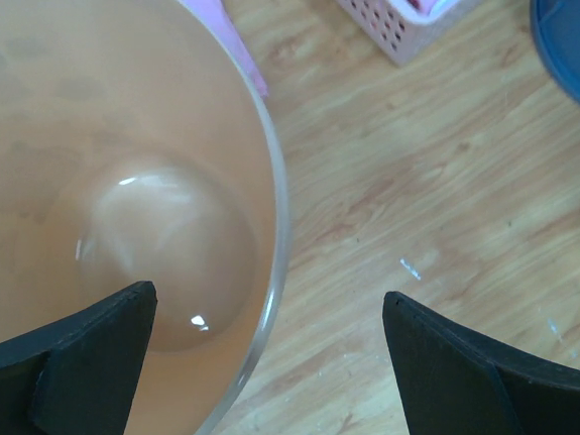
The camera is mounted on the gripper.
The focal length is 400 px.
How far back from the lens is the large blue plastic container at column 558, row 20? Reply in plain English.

From the look of it, the large blue plastic container is 14.7 in from the camera.

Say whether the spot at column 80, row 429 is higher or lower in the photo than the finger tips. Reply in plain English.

In the photo, the spot at column 80, row 429 appears lower than the finger tips.

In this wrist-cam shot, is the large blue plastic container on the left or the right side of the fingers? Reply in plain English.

Measured against the claw, the large blue plastic container lies right.

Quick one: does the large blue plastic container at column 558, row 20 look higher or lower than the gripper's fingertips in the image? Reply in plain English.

The large blue plastic container at column 558, row 20 is higher in the image.

